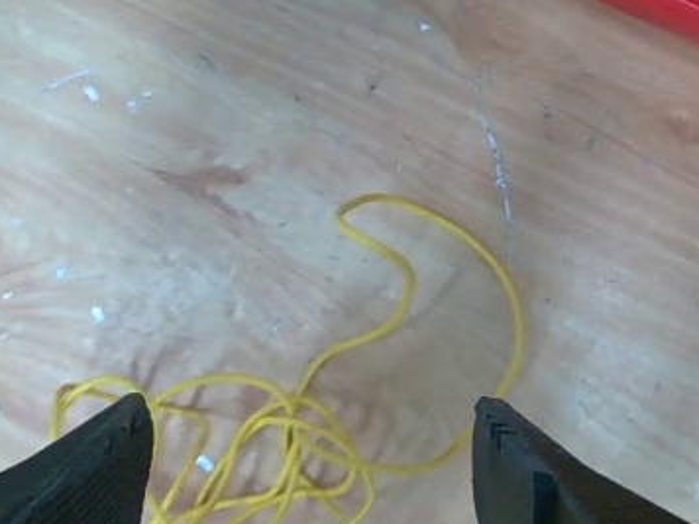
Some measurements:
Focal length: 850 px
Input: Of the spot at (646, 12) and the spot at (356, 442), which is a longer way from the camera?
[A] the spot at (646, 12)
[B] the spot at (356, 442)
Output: [B]
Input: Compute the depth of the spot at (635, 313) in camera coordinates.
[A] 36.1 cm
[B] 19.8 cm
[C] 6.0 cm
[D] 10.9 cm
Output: [B]
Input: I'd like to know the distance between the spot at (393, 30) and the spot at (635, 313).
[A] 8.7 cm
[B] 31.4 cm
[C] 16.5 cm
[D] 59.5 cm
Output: [A]
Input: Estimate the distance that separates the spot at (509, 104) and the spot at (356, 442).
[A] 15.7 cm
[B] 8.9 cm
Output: [B]
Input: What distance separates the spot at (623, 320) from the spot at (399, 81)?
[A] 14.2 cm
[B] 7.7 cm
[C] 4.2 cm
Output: [B]
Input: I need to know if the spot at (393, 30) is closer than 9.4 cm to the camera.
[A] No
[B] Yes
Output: [A]
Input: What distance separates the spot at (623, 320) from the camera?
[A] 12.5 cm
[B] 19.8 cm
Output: [B]
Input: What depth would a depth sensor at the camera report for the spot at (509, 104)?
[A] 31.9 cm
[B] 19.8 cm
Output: [B]
